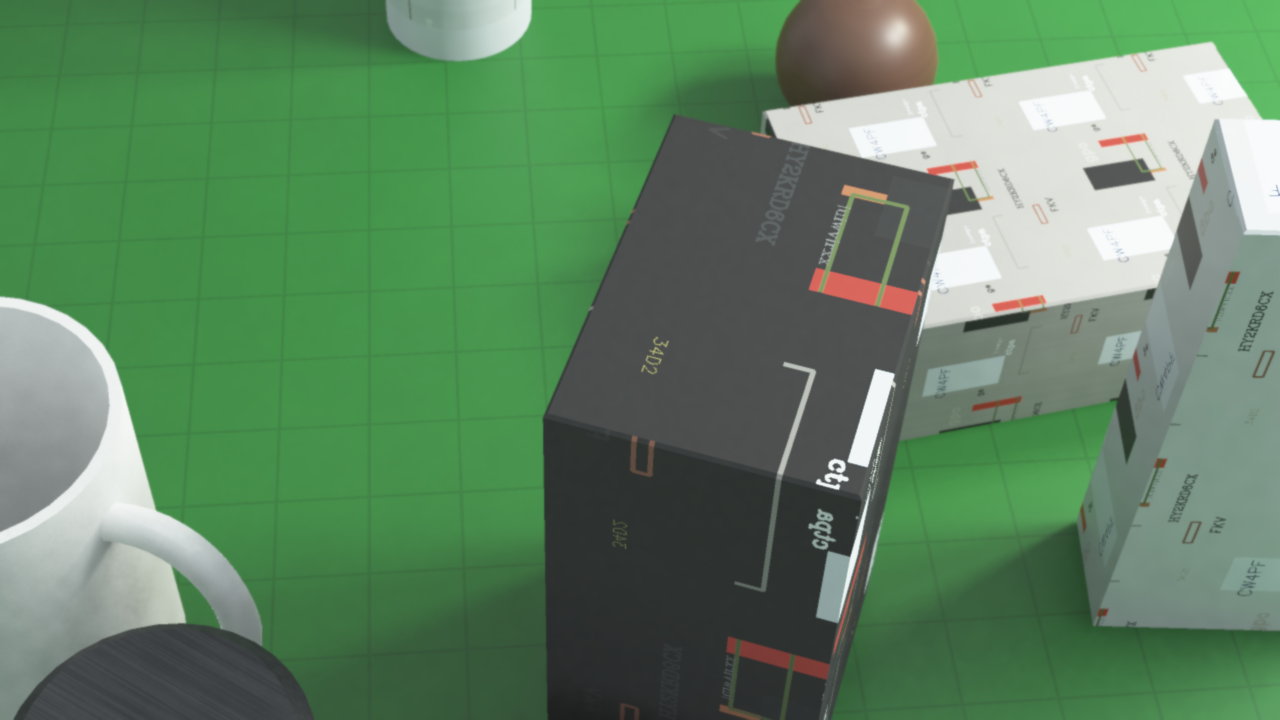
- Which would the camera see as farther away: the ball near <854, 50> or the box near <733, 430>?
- The ball
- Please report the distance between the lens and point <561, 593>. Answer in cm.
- 45.5cm
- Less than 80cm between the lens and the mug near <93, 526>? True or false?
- True
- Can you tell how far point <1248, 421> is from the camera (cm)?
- 50.3cm
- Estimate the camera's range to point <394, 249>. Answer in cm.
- 66.7cm
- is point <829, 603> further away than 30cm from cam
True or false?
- True
